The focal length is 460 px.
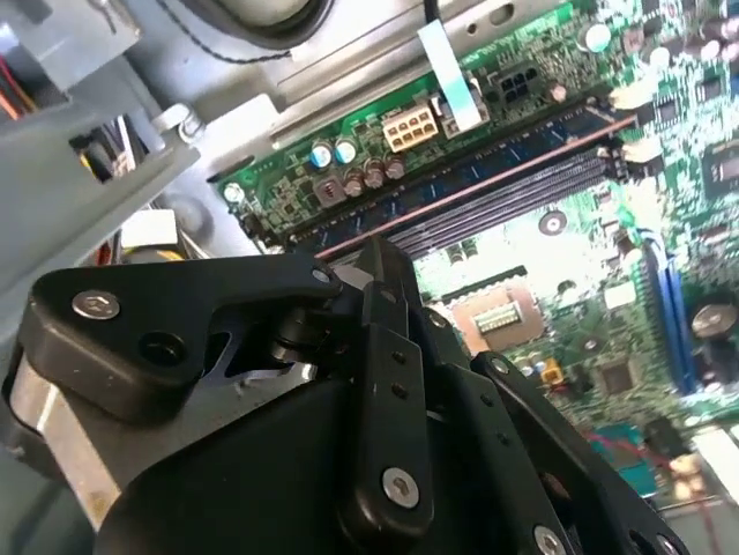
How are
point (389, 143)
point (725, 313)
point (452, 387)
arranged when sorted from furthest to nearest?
1. point (725, 313)
2. point (389, 143)
3. point (452, 387)

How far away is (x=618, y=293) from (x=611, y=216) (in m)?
0.041

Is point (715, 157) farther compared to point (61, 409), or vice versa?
point (715, 157)

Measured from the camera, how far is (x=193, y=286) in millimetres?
85

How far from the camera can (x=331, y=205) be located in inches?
7.37

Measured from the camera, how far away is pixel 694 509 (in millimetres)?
232

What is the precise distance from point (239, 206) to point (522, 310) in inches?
5.55

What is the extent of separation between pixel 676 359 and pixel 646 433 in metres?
0.053

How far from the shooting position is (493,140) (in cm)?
17.5

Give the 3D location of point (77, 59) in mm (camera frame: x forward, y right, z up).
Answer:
(130, -83, 62)

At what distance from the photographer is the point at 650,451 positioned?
25.3cm

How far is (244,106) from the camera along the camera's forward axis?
181mm

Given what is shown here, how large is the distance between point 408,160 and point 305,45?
2.37 inches

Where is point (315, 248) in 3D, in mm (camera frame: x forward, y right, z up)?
(178, -21, 11)

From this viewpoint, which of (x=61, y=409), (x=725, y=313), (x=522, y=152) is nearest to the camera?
(x=61, y=409)

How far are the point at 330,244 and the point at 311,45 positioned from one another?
79 millimetres

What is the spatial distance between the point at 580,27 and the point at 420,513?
0.169 metres

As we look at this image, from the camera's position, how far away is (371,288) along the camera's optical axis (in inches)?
4.68

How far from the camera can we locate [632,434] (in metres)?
0.259

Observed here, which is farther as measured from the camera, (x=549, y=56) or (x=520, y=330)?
(x=520, y=330)

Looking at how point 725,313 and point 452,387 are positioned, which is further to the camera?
point 725,313

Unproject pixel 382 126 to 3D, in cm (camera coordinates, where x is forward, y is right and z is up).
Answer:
(17.7, 0.5, 5.8)

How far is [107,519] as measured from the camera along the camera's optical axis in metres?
0.052
